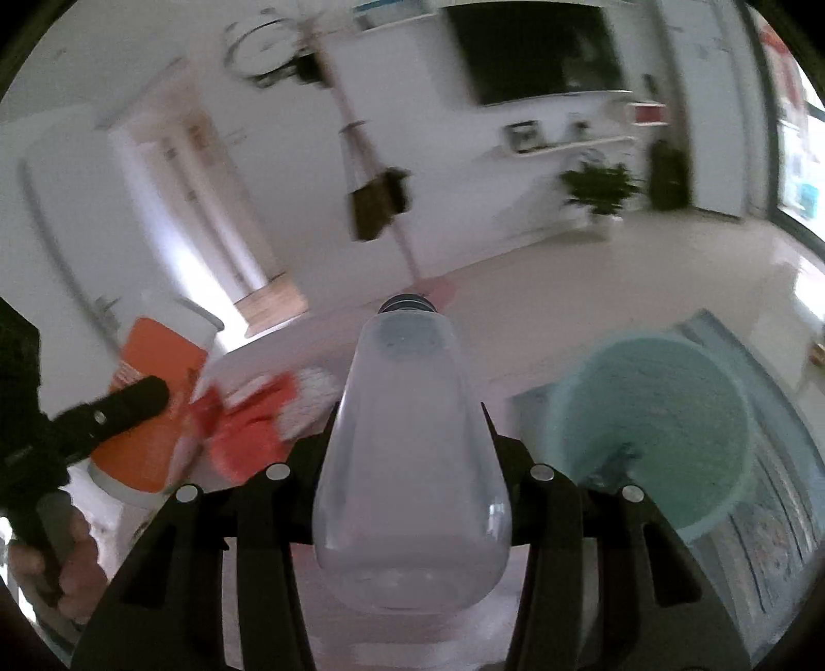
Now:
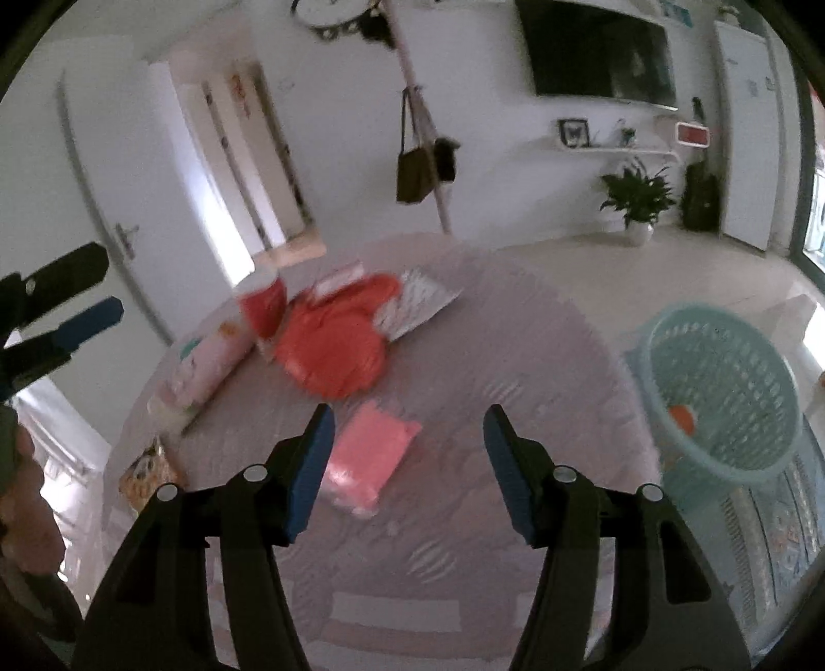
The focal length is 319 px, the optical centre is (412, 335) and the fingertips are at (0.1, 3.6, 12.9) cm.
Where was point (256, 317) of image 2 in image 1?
[199, 418]
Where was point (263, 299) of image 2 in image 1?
[203, 403]
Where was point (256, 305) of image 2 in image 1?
[198, 409]
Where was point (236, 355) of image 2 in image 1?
[193, 446]
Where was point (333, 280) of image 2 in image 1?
[242, 391]
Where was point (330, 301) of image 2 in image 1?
[244, 408]
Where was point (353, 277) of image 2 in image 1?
[258, 384]
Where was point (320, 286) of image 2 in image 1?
[234, 395]
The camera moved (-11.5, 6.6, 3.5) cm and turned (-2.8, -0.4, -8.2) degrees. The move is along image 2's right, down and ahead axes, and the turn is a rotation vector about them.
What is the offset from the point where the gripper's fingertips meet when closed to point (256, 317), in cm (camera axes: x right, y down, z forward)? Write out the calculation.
In image 1: (199, 418)
Lens distortion: too large to triangulate
Depth by eye ≈ 27.9 cm
Right of the camera ≈ -15.0 cm
Down from the camera ≈ -1.8 cm
From the fingertips = (right, down, depth) - fingertips = (-15.0, -1.8, 27.9) - (0.1, 3.6, 12.9) = (-15.1, -5.4, 15.0) cm
Between the fingers? no
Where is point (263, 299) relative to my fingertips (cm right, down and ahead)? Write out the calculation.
In image 1: (203, 403)
Lens distortion: too large to triangulate
Depth by eye ≈ 27.8 cm
Right of the camera ≈ -14.1 cm
Down from the camera ≈ -3.4 cm
From the fingertips = (right, down, depth) - fingertips = (-14.1, -3.4, 27.8) - (0.1, 3.6, 12.9) = (-14.2, -7.0, 14.9) cm
Between the fingers? no
